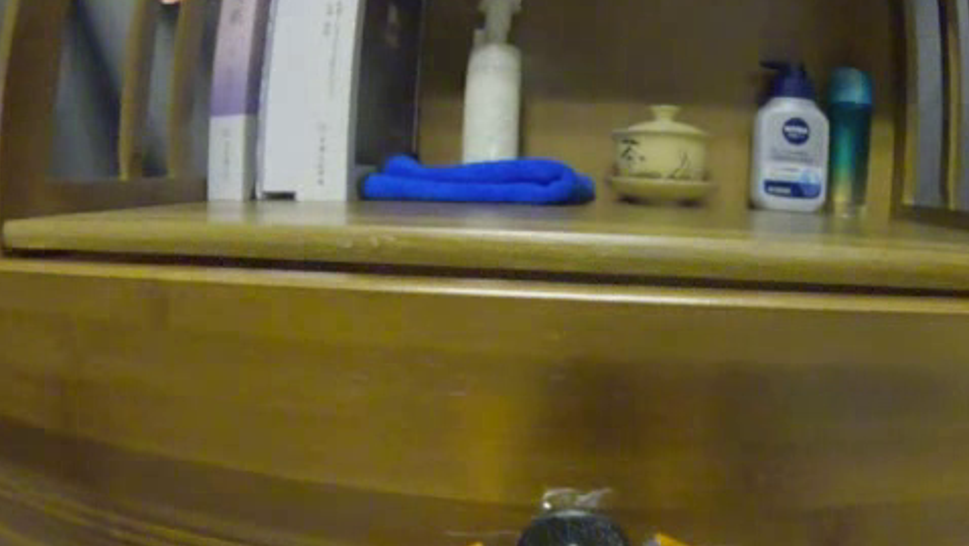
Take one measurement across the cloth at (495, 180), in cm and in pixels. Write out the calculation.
True size: about 14.1 cm
Endpoints: (368, 179), (590, 182)
Size in the image = sqrt((590 - 368)^2 + (182 - 179)^2) = 222 px
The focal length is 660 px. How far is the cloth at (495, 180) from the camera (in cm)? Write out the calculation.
Distance = focal length * true size / size in the image = 660 * 14.1 / 222 = 41.9 cm
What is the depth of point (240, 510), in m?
0.162
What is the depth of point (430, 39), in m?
0.510
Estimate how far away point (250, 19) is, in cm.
35.8
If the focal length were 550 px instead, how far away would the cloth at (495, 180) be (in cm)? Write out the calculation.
Distance = focal length * true size / size in the image = 550 * 14.1 / 222 = 34.9 cm
